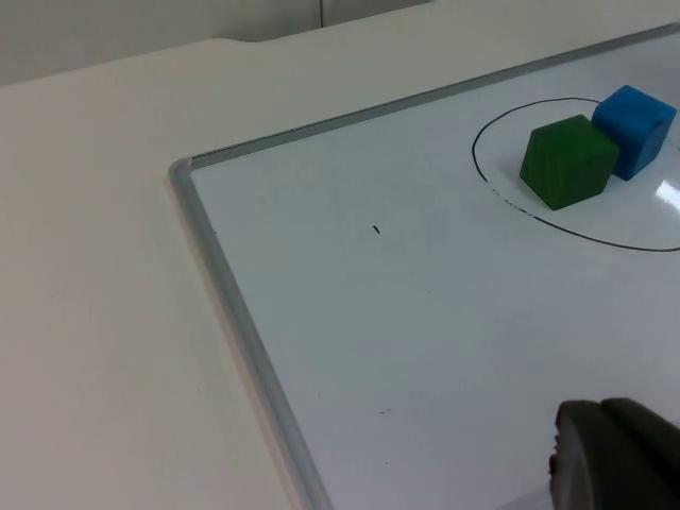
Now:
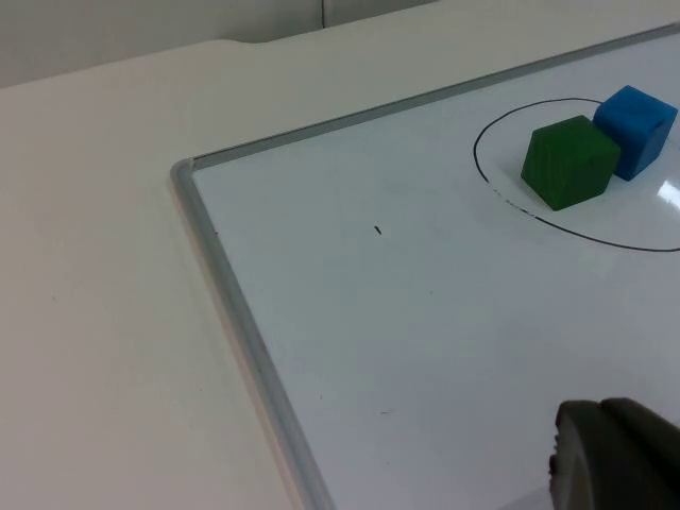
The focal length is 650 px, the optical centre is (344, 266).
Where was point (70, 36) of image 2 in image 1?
[67, 35]
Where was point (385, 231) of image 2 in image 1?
[383, 230]
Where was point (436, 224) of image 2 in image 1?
[434, 224]
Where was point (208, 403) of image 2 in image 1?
[206, 403]
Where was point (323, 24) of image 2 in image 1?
[321, 23]
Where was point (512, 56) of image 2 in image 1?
[511, 56]
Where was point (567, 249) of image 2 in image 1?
[566, 248]
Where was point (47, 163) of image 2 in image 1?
[44, 162]
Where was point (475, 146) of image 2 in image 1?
[474, 145]
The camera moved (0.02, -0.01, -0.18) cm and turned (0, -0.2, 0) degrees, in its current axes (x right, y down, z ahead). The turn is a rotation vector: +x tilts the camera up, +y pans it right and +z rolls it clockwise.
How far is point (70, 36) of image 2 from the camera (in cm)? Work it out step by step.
In image 1: (67, 35)
Lens distortion: small
With the camera's turn undone = (67, 35) rotated by (0, 0.2, 0) degrees = (70, 35)
Shift in y = 35 - 36 = -1 px, too small to triangulate
Estimated depth ~ 67.2 cm
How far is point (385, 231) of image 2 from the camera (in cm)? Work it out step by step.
In image 1: (383, 230)
Lens distortion: small
With the camera's turn undone = (383, 230) rotated by (0, 0.2, 0) degrees = (385, 230)
Shift in y = 230 - 231 = -1 px, too small to triangulate
Estimated depth ~ 52.5 cm
